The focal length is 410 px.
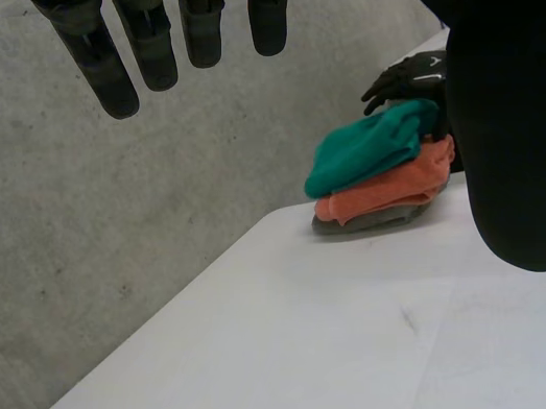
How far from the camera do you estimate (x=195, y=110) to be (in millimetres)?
932

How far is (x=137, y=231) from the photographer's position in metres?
0.781

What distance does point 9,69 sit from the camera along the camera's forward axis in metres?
0.655

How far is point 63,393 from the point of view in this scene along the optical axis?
0.644 metres

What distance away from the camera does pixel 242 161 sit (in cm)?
102.3

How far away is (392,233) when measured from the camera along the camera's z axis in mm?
650

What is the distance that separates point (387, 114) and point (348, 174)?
11.0 cm

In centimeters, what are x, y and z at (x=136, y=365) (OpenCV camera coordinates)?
(-20.8, 24.5, 62.3)

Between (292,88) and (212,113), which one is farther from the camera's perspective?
(292,88)

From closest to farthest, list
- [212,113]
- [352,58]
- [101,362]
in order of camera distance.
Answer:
[101,362] → [212,113] → [352,58]

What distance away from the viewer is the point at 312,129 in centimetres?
127.5

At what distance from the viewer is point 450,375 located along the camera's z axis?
36.0 cm

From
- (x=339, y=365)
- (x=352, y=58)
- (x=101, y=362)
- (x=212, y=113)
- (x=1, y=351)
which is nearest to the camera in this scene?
(x=339, y=365)

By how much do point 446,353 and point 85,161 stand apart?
2.101ft

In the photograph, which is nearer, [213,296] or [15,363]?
[15,363]

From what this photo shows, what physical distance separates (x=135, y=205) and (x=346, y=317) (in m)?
0.474

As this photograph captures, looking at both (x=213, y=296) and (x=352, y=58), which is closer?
(x=213, y=296)

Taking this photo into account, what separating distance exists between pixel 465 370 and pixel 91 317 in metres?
0.587

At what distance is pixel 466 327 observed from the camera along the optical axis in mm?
404

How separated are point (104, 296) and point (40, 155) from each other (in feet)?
0.853

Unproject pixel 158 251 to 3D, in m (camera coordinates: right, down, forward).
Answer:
(-0.226, 0.093, 0.810)

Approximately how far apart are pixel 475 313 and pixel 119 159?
0.644m

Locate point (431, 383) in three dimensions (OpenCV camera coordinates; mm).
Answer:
(141, 160, 361)
